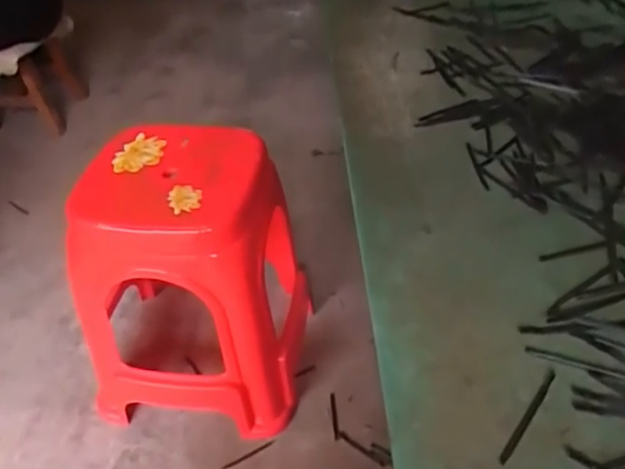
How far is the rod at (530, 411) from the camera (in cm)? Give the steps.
Edge pixels: (553, 371), (500, 463)
Real size ~ 8.7 cm
Apparent size = sqrt((553 - 500)**2 + (463 - 371)**2) = 106 px
Focal length ~ 610 px
Distance = focal length * real size / apparent size = 610 * 8.7 / 106 = 50.1 cm
